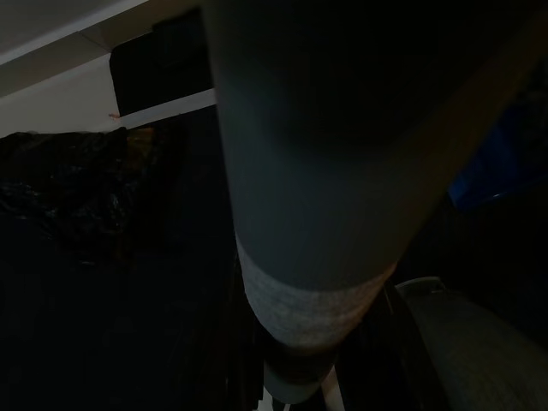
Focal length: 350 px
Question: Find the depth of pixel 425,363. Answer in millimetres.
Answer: 63 millimetres

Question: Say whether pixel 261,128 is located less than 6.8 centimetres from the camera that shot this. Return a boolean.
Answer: true

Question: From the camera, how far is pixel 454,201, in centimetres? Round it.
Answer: 55 centimetres

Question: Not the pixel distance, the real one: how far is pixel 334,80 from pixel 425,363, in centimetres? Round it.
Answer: 5 centimetres

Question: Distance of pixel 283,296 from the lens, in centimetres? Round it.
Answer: 6 centimetres

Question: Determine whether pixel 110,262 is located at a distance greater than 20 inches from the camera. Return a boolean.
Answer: true

